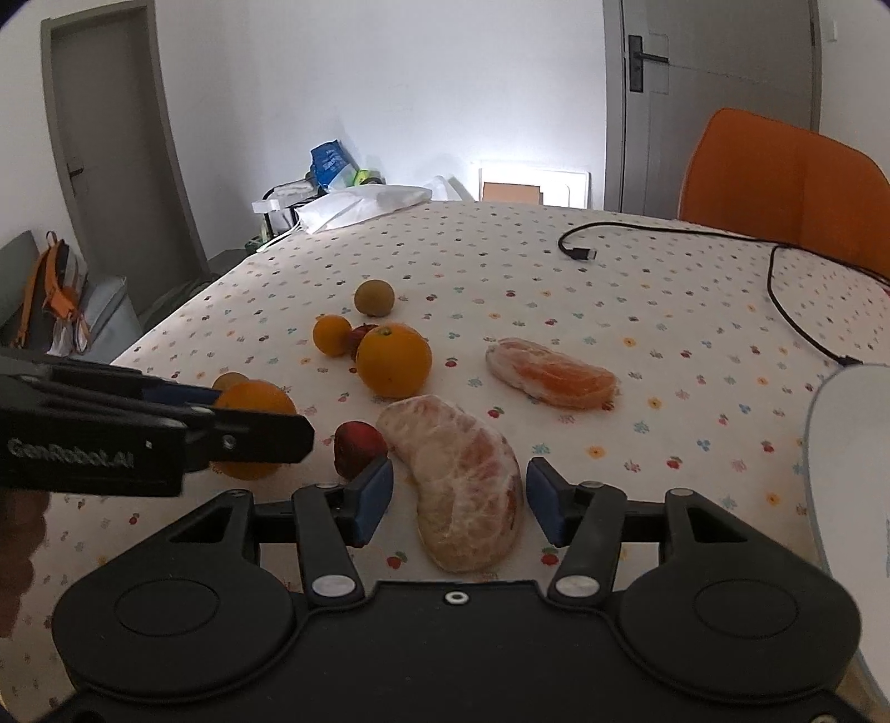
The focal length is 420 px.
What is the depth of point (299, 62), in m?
1.521
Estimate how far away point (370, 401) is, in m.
0.219
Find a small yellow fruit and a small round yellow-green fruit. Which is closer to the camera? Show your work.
Small yellow fruit: pixel (332, 330), depth ≈ 24.5 cm
Small round yellow-green fruit: pixel (375, 297), depth ≈ 27.8 cm
Comparison: 24.5 < 27.8
Answer: small yellow fruit
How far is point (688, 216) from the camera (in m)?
0.517
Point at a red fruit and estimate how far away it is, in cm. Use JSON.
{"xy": [360, 442], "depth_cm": 15.0}
